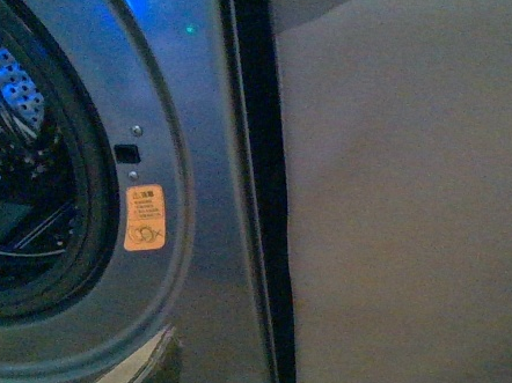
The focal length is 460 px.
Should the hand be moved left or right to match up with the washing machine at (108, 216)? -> Left
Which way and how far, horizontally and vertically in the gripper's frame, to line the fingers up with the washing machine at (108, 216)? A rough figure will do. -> Left: 19 centimetres, down: 11 centimetres
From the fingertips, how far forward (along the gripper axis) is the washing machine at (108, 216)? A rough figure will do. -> Approximately 26 centimetres
